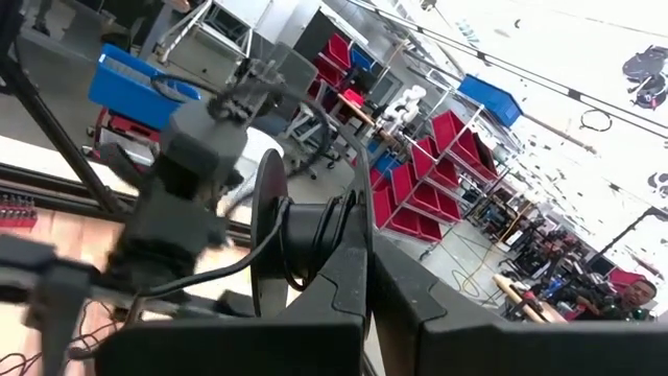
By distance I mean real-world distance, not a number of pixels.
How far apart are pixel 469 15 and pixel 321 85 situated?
7.860 ft

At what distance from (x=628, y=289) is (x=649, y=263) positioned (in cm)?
50.5

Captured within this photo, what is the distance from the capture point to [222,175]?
275 mm

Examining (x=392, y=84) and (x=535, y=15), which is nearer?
(x=535, y=15)

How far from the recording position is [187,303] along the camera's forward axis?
259mm

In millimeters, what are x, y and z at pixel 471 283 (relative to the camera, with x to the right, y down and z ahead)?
(1708, 1178, 4234)

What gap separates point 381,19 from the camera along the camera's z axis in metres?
5.245

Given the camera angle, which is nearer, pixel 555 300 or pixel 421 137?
pixel 555 300

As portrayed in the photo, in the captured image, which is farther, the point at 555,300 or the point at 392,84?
the point at 392,84

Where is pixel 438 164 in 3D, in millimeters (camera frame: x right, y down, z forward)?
(1015, -250, 3316)

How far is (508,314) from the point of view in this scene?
8.248 feet

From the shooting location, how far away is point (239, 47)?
181.80 inches

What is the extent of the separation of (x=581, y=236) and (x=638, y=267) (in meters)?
0.643

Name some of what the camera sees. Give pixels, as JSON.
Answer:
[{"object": "strand", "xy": [209, 277]}]

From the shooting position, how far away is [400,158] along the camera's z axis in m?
3.618

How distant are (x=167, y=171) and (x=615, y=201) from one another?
5.046 m

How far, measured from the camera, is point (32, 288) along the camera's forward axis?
0.203 m

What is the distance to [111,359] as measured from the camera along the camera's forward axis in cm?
3.5
